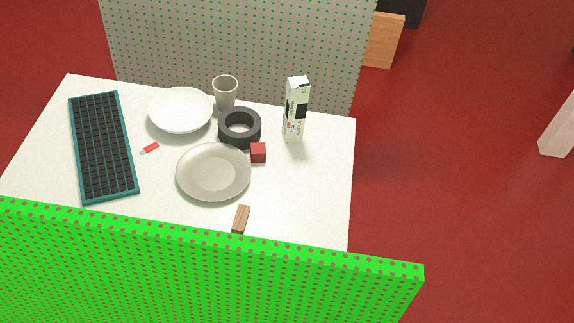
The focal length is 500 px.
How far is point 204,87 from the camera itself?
1.79 meters

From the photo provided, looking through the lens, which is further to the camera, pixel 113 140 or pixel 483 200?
pixel 483 200

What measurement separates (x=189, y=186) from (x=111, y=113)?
323mm

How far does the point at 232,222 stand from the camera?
3.728ft

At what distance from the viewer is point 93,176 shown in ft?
3.89

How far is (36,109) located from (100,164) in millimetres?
1294

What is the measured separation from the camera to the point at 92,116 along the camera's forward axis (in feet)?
4.28

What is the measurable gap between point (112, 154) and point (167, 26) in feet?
1.84

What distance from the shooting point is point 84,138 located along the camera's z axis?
1.26 metres

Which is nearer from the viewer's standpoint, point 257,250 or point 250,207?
point 257,250

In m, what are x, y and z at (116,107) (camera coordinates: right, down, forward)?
(-0.454, -0.144, 1.331)

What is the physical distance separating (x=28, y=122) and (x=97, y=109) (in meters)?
1.12

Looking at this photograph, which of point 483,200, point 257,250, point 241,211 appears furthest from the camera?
point 483,200

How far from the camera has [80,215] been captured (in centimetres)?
54.0

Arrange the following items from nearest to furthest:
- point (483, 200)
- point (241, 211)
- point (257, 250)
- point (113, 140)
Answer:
1. point (257, 250)
2. point (241, 211)
3. point (113, 140)
4. point (483, 200)

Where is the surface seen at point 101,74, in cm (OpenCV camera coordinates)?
(-91.3, -43.1, 246.4)

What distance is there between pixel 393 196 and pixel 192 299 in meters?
1.60

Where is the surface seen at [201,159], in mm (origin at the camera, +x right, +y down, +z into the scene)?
(-215, -6, 1259)

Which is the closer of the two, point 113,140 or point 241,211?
point 241,211

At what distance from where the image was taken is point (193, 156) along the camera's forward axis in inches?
49.40

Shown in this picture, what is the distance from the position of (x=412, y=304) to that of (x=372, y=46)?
52.41 inches

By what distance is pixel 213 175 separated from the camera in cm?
123.1

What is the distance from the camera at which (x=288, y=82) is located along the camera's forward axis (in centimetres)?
118.8
